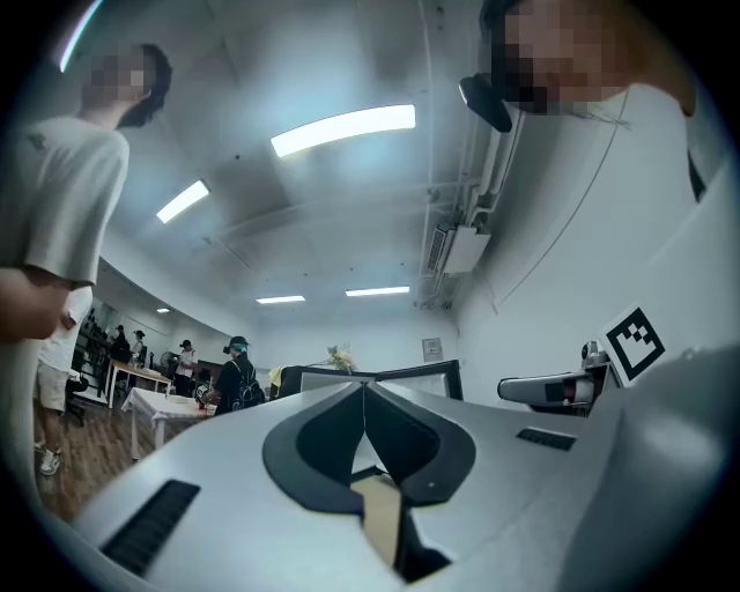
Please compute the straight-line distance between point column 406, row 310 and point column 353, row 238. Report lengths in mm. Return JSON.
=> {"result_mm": 2498}
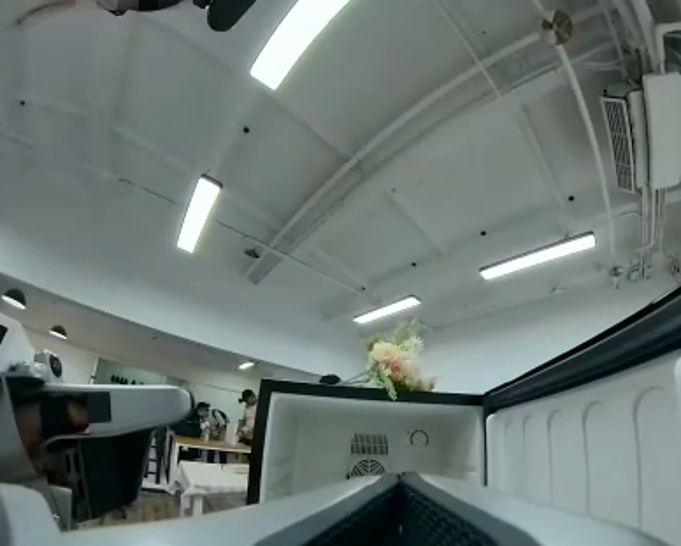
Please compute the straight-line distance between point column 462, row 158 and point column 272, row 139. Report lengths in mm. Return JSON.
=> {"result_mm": 1837}
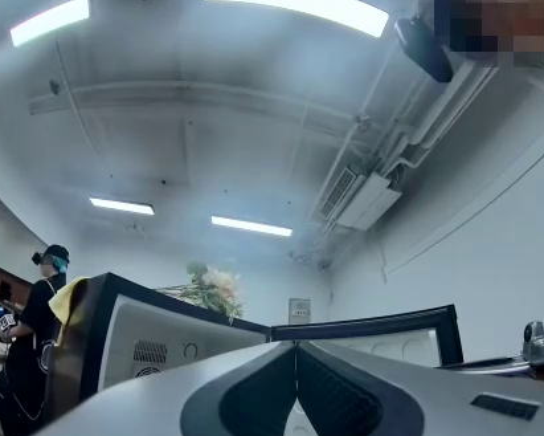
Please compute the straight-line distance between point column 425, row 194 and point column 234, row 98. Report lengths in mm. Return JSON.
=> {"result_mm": 2528}
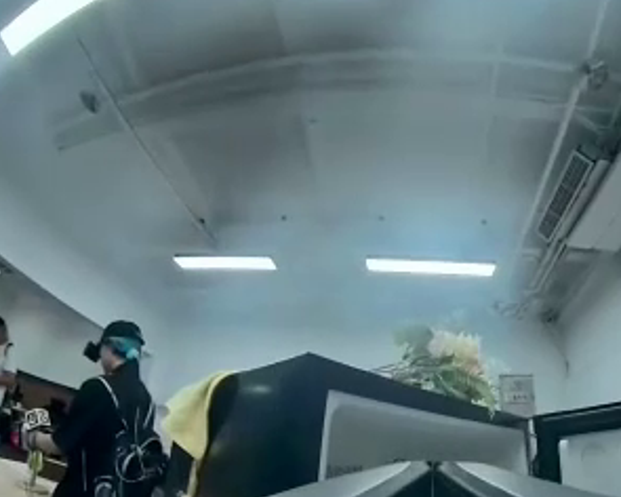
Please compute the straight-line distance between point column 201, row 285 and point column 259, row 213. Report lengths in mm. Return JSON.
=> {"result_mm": 2003}
